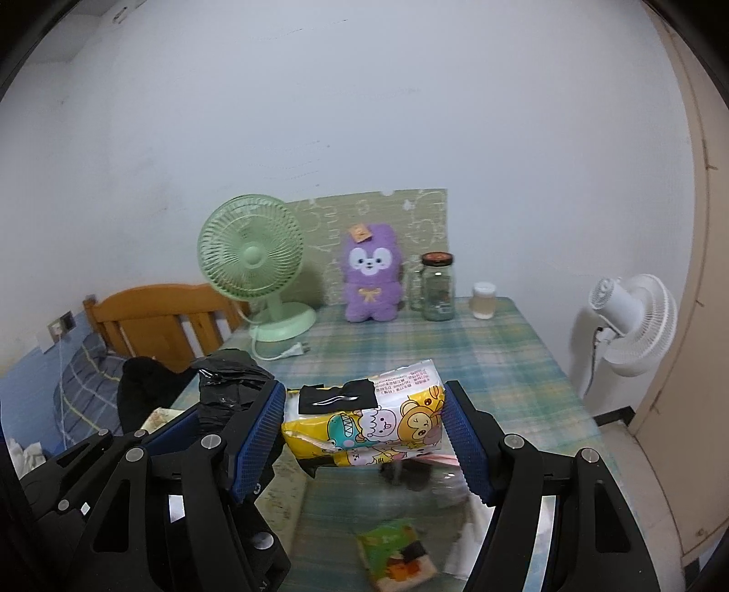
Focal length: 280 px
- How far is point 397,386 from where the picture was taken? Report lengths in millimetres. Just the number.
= 115
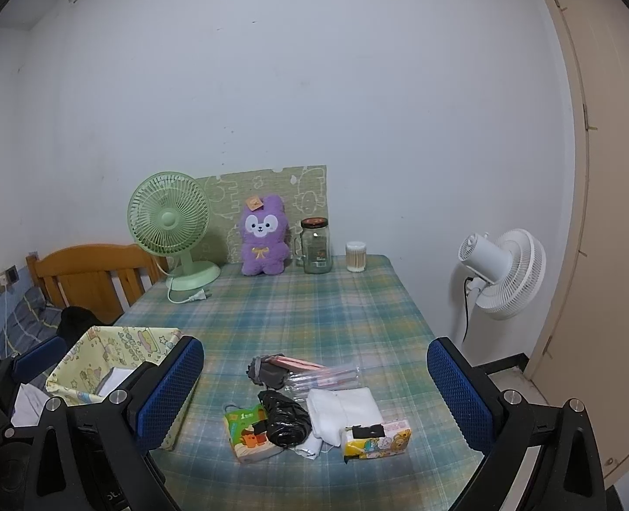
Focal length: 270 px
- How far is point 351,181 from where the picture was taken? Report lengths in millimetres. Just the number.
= 751
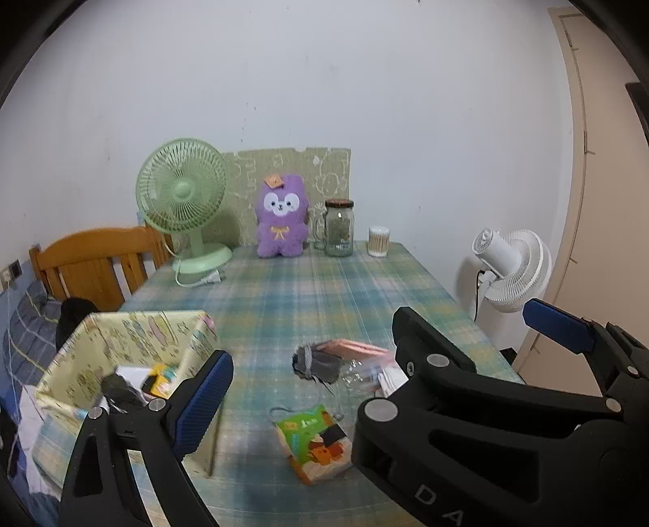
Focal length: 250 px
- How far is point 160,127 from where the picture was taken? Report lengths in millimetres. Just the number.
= 502
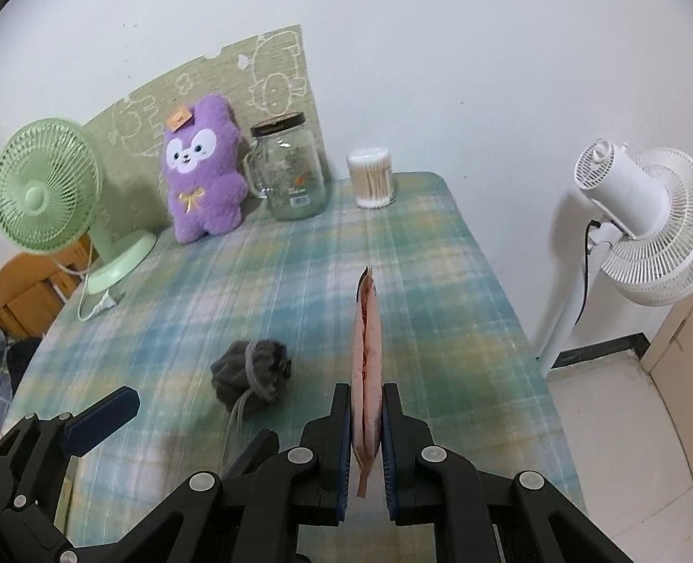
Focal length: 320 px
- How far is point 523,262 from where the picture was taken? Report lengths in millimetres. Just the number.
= 604
